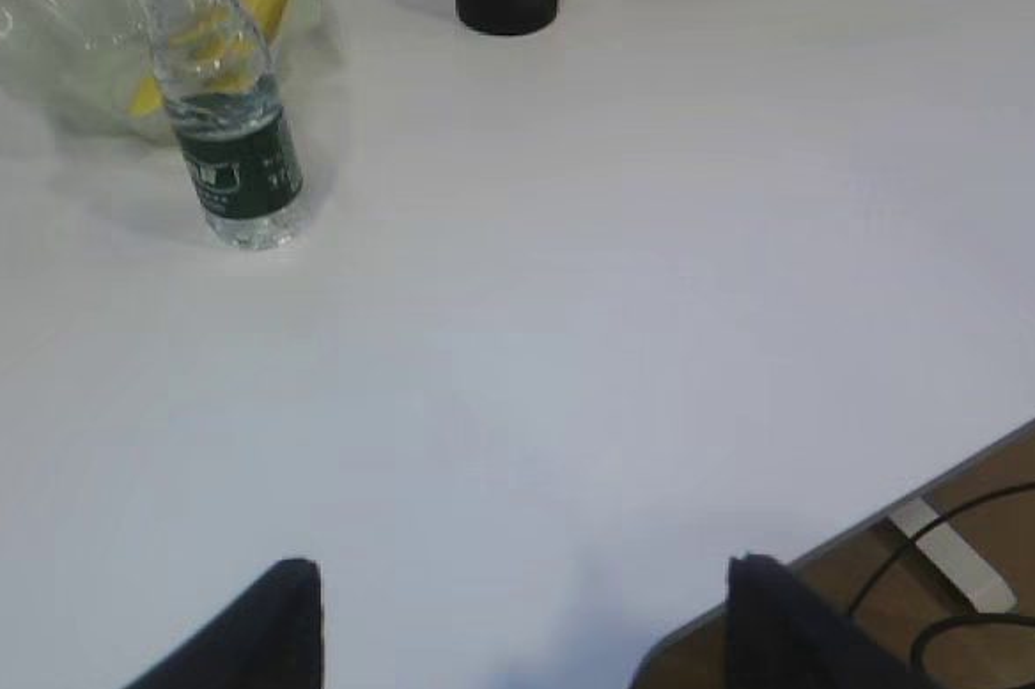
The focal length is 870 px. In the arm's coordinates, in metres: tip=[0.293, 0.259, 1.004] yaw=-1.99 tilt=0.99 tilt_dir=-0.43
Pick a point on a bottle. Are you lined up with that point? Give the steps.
Bottle: at (211, 55)
Where the gripper would land if it went straight down: below the picture
Offset right in the picture ≈ -0.145 m
Offset up in the picture ≈ 0.334 m
Picture right, in the arm's axes = (cos(yaw), sin(yaw)) = (cos(-1.99), sin(-1.99)) = (-0.407, -0.913)
Picture up, in the arm's axes = (-sin(yaw), cos(yaw)) = (0.913, -0.407)
Move = offset right × picture right + offset up × picture up = -0.145 × (-0.407, -0.913) + 0.334 × (0.913, -0.407) = (0.364, -0.004) m
New position = tip + move = (0.293, 0.259) + (0.364, -0.004) = (0.657, 0.255) m
Distance to move = √(0.364² + (-0.004)²) = 0.364 m
Lined up (within 0.02 m)? 0.364 ≥ 0.02, so no
